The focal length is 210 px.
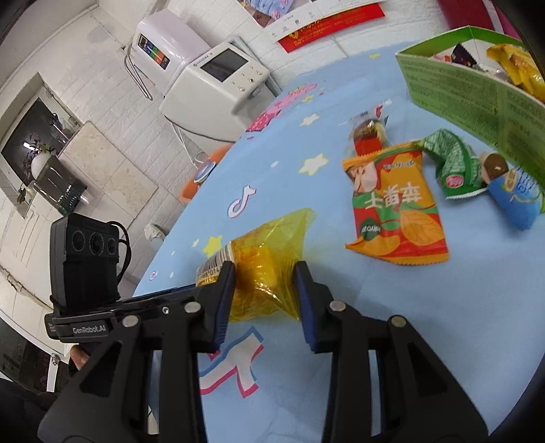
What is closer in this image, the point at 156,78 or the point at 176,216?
the point at 156,78

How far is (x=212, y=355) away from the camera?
0.526 feet

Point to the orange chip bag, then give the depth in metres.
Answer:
(395, 204), 0.122 metres

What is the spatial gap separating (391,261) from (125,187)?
102.2 centimetres

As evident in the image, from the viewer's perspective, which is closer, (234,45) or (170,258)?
(170,258)

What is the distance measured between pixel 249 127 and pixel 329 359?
531 mm

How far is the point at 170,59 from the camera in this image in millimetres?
521

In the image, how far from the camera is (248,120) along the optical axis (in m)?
0.669

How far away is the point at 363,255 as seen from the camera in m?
0.135

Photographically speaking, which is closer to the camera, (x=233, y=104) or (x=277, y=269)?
(x=277, y=269)

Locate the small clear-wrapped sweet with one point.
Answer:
(366, 131)

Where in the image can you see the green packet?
(453, 163)

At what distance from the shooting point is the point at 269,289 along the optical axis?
106mm

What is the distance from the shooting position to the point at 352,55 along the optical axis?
445 mm

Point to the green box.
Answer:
[477,91]

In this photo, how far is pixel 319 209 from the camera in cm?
19.1

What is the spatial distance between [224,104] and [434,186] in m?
0.639

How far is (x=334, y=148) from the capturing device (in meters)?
0.233

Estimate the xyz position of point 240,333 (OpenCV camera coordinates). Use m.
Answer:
(-0.019, 0.103, 0.160)

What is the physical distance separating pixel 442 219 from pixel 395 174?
48 mm

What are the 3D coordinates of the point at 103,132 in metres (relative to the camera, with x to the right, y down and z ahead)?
(-0.751, -0.385, 0.712)

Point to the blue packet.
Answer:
(514,201)
